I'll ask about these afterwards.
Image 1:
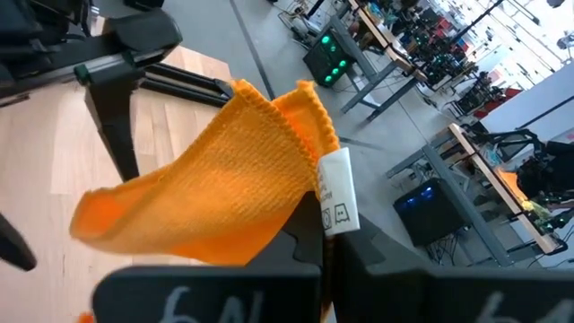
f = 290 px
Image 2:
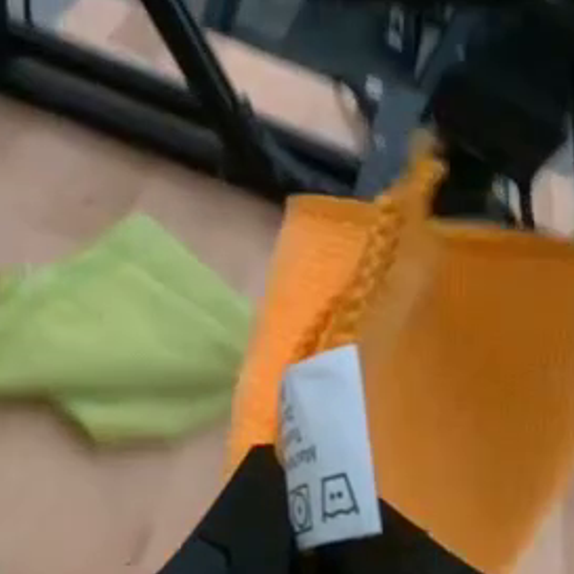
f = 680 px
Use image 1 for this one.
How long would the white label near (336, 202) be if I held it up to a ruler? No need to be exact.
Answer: About 22mm
